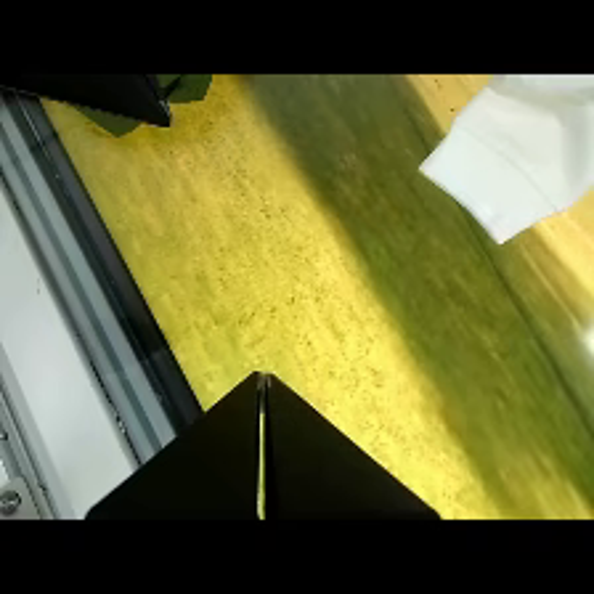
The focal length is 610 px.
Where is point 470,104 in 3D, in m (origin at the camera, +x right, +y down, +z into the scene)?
(0.174, -0.184, 0.499)

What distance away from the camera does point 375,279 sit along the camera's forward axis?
0.489 meters

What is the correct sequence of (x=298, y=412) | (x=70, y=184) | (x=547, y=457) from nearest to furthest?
(x=298, y=412)
(x=547, y=457)
(x=70, y=184)

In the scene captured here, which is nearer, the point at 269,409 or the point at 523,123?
the point at 269,409

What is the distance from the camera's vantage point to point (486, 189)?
1.577ft

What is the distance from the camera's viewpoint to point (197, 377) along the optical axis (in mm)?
515

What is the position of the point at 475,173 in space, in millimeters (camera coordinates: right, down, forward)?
(174, -124, 486)

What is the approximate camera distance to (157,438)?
514mm

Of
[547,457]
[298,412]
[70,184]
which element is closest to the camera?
[298,412]

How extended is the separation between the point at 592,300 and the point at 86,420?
0.417 meters

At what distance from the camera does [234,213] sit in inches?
21.19

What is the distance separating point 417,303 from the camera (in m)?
0.476

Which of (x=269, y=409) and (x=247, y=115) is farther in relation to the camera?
(x=247, y=115)

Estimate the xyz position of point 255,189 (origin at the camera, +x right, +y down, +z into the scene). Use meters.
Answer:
(-0.002, -0.123, 0.538)

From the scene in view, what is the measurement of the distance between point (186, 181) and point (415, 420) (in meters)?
0.293

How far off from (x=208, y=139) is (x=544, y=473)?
395mm

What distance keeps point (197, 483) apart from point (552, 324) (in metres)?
0.411

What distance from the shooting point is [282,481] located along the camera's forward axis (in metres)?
0.104

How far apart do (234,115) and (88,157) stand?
0.500ft

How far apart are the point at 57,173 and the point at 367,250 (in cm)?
32.5

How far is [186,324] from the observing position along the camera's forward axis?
52.8cm

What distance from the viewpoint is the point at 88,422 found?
536 millimetres

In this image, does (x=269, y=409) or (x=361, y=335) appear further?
(x=361, y=335)
